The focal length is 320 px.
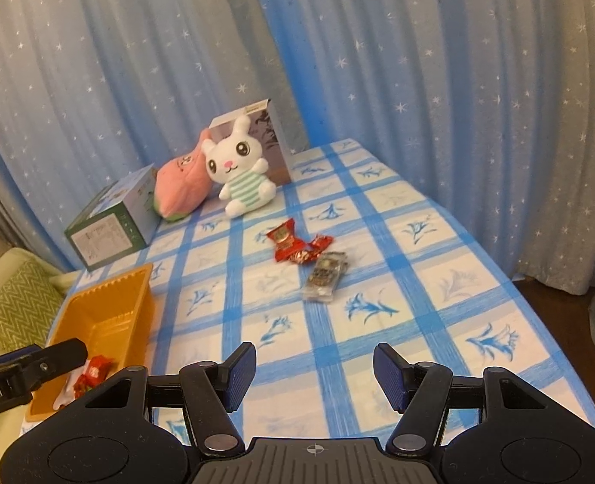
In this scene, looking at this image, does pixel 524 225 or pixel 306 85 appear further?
pixel 524 225

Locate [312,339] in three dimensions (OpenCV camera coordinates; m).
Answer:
(0.017, 0.115, 0.366)

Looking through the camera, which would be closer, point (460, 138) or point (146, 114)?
point (460, 138)

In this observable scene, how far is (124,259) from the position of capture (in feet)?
2.26

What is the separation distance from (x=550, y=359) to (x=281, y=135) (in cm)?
67.3

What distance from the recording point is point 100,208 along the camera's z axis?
2.193 feet

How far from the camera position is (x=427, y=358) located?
296 mm

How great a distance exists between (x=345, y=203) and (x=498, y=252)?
82.7 centimetres

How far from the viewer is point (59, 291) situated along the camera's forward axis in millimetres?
1189

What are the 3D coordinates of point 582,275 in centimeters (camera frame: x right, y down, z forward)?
(115.3, 10.3, 91.6)

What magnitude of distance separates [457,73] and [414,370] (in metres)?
0.86

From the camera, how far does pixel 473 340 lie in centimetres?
29.2

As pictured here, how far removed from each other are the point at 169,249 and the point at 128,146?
52.4 cm

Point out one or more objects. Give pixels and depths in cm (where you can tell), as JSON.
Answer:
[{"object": "green cushion", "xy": [19, 306]}, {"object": "orange tray", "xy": [114, 293], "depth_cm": 50.3}, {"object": "red packet", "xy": [94, 369], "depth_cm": 38.7}, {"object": "small red candy", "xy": [316, 248], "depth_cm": 48.8}, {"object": "pink plush", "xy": [182, 186], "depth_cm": 70.1}, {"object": "clear packet", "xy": [326, 276]}]

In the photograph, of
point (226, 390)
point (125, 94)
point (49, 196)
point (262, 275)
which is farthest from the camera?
point (49, 196)

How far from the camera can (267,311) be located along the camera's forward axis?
42.4 centimetres

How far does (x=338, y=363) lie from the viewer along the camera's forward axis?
328 millimetres

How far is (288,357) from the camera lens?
13.97 inches
